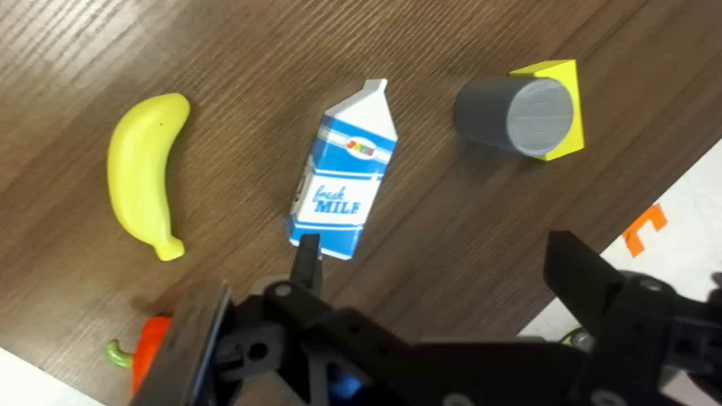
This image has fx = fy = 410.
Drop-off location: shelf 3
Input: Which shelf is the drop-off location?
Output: Shelf 3
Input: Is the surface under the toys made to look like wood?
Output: Yes, it is.
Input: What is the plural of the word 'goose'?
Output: Geese
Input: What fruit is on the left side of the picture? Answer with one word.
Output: Banana
Input: the depth at the yellow banana located at (140, 174) in millimetres? Leave out the unit.
Output: 226
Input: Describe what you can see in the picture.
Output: Several toy items, including food and simple blocks, lie on a brown wood-grain surface, with a black gripper at the bottom.
